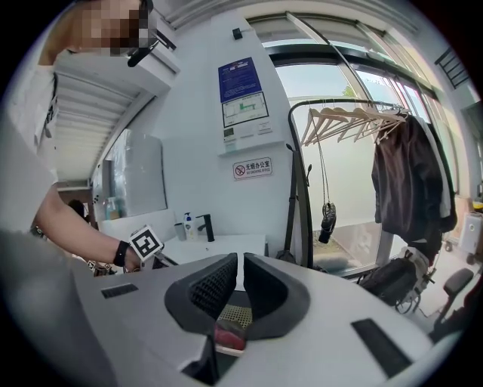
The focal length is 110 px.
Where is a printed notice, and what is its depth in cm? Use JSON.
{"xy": [260, 167], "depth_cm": 69.1}
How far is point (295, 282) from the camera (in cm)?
5.6
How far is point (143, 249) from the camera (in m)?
0.20
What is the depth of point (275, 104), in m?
0.59
